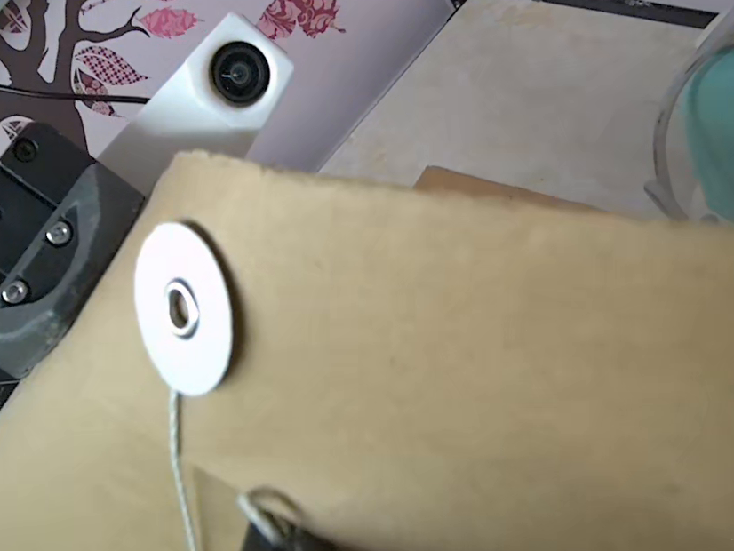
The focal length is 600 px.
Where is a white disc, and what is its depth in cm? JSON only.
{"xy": [179, 278], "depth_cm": 9.1}
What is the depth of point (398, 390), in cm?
7.2
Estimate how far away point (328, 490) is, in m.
0.08
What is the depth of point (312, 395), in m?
0.08
